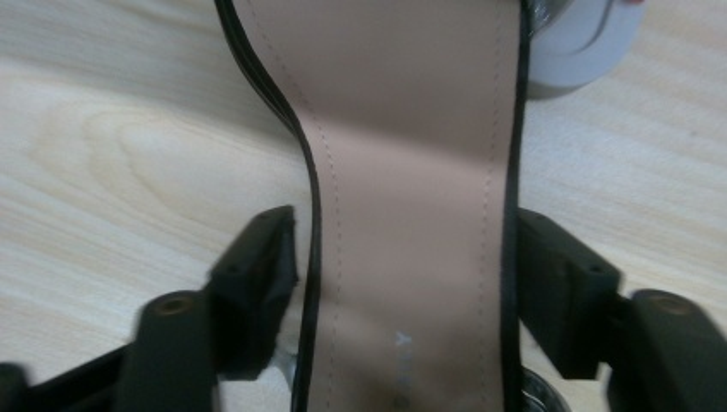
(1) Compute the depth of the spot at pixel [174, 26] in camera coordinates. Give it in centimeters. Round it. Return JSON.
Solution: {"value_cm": 13}
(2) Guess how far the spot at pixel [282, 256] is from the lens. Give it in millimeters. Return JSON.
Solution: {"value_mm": 89}
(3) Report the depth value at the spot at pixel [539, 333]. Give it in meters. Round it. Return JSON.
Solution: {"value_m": 0.08}
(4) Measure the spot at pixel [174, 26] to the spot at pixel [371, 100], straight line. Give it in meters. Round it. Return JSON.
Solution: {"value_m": 0.08}
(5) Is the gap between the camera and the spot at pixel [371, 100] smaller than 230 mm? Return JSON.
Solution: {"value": true}
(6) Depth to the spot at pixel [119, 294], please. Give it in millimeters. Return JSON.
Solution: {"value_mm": 136}
